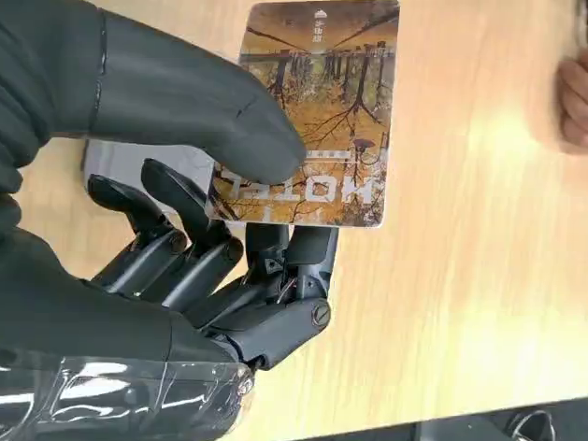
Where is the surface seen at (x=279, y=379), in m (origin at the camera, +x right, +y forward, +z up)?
(-0.009, 0.269, -0.107)

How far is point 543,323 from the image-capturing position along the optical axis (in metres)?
0.408

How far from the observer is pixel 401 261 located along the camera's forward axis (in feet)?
1.030

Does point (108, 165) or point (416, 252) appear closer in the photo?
point (108, 165)

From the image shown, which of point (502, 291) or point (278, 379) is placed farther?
point (502, 291)

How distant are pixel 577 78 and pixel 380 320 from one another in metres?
0.291

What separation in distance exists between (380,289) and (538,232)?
0.202 meters

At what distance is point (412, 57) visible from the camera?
304 mm

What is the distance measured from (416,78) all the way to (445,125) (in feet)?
0.156

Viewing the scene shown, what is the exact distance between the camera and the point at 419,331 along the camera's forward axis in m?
0.329

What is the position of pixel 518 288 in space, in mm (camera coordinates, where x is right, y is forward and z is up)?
(217, 385, -66)

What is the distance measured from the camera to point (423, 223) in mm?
323

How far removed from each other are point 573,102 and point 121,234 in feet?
1.329

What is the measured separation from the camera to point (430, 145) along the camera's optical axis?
0.320 meters

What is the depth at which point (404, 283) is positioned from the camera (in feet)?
1.041

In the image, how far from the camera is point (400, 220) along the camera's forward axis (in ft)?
1.019

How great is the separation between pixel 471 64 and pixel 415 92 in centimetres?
6.9

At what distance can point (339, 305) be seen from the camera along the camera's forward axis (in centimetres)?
28.8

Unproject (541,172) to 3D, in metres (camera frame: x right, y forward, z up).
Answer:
(0.242, 0.391, 0.047)

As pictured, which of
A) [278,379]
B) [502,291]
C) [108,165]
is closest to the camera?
[108,165]

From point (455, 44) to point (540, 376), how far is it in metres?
0.343

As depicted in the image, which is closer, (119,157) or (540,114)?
(119,157)

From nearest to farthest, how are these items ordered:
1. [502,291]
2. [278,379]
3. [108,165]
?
[108,165] → [278,379] → [502,291]
